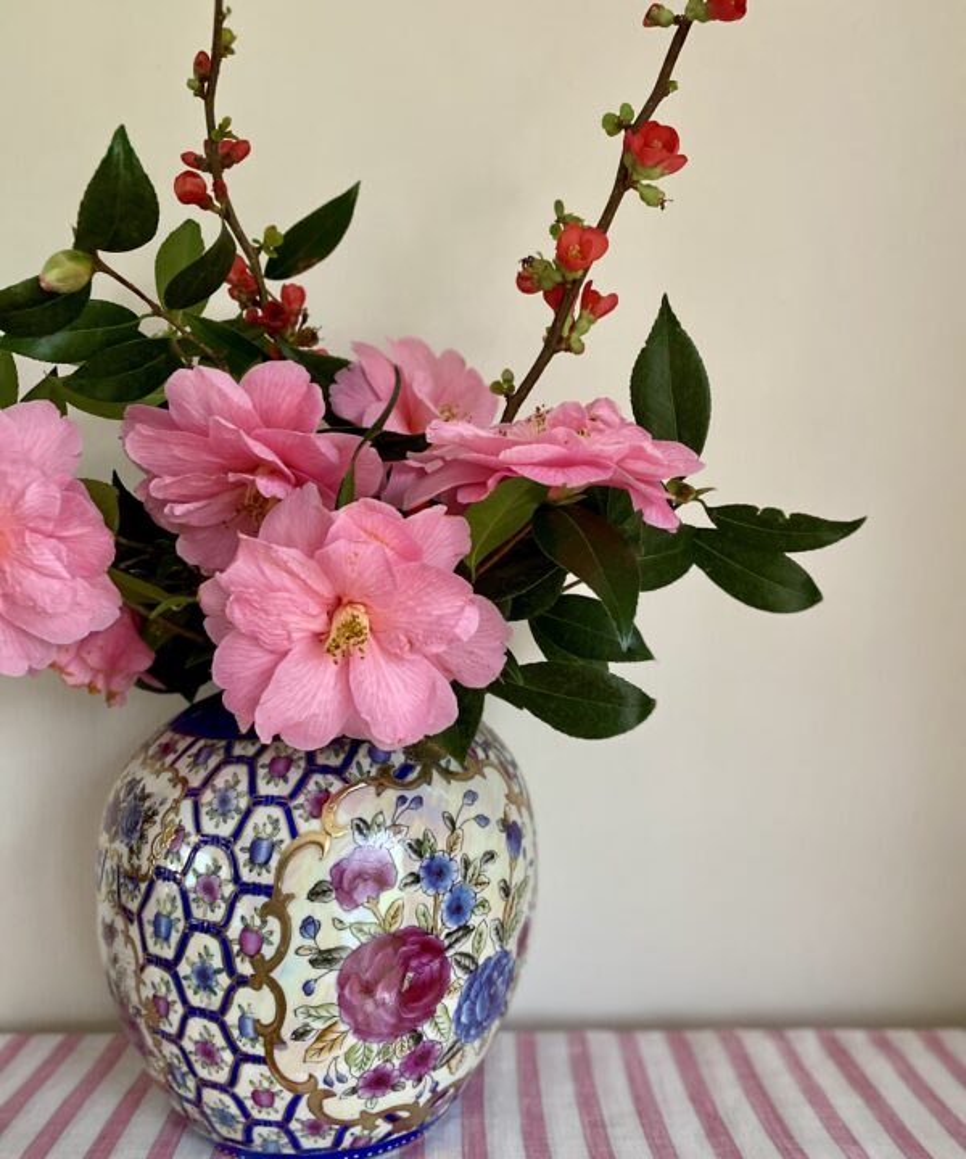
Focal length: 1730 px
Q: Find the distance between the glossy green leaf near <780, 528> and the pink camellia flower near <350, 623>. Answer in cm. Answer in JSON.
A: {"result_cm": 18.7}
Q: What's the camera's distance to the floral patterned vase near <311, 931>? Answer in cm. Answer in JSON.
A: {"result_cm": 69.2}
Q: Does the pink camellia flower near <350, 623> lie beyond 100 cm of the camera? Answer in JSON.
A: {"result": false}
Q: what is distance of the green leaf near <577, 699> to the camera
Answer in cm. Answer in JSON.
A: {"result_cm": 70.3}
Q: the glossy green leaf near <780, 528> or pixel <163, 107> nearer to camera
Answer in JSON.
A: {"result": "glossy green leaf near <780, 528>"}
